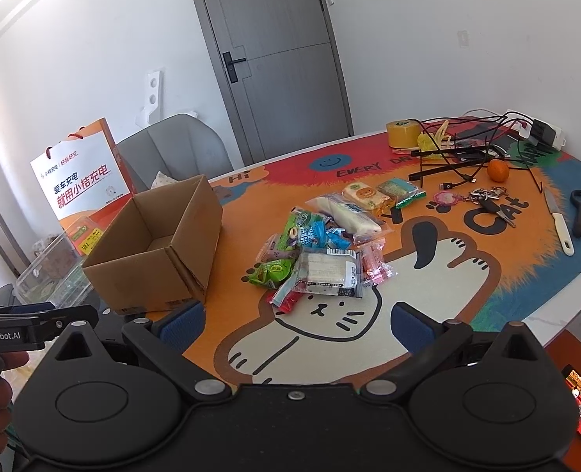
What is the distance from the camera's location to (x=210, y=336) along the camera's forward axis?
31.6 cm

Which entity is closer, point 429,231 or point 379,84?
point 429,231

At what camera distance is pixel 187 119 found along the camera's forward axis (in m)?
1.082

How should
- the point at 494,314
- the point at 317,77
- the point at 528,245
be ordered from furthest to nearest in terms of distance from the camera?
1. the point at 317,77
2. the point at 528,245
3. the point at 494,314

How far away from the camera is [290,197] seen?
0.537 m

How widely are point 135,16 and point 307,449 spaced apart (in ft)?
7.666

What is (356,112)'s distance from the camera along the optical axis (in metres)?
1.946

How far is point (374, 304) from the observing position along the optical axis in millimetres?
299

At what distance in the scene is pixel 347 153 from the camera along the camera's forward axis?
2.154ft

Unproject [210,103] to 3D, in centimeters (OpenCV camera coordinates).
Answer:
(-57.0, -93.6, 187.1)

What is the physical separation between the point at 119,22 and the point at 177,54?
0.561 metres

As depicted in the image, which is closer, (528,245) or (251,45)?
(528,245)

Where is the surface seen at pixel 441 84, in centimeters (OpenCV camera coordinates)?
(57.1, -57.4, 88.7)

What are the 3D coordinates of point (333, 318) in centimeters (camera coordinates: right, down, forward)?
(4.5, 8.7, 29.7)

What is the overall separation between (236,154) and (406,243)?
1940 mm

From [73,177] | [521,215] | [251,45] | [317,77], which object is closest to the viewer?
[521,215]

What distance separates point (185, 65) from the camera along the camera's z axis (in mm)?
1679

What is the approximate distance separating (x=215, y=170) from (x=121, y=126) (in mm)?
1280

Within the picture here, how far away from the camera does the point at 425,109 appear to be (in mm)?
1071

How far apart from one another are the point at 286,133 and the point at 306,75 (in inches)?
18.48

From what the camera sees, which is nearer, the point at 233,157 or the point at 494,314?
the point at 494,314

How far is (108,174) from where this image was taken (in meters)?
0.550

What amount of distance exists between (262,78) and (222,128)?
1.520ft
